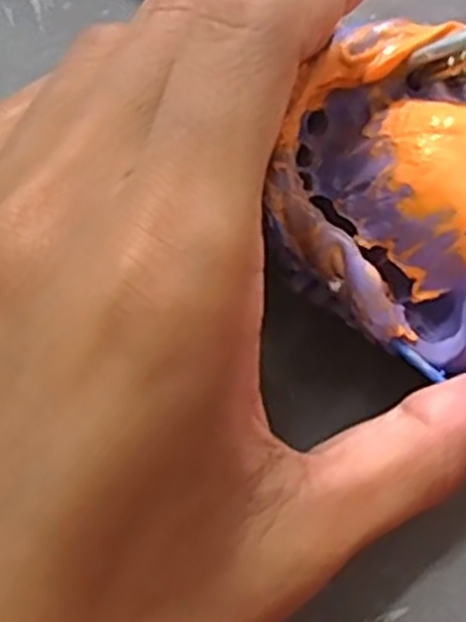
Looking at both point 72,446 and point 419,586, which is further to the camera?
point 419,586

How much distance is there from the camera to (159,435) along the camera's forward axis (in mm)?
111

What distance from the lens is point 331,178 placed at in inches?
6.37

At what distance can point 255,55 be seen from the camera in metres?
0.112

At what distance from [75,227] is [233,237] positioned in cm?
2.3

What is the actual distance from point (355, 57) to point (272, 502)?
0.288ft

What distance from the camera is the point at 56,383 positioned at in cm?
11.1

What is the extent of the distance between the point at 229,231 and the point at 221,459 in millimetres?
36

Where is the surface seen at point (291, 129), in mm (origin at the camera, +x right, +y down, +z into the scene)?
(12, -36, 156)

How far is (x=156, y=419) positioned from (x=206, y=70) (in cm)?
5.0

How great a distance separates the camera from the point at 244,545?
5.11 inches

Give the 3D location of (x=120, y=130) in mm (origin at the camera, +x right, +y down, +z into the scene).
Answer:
(-17, -28, 120)

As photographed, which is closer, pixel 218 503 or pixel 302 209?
pixel 218 503

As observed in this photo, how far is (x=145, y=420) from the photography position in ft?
0.359

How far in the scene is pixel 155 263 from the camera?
10.7 cm

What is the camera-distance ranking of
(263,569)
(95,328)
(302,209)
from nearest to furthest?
(95,328) → (263,569) → (302,209)

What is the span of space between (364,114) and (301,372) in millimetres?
56

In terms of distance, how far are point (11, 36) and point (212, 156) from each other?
0.347ft

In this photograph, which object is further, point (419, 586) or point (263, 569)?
point (419, 586)

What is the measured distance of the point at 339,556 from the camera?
0.141 meters

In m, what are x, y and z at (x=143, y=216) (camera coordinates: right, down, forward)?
(-0.012, -0.013, 0.108)

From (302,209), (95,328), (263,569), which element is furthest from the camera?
(302,209)

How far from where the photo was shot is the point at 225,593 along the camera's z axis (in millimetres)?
128
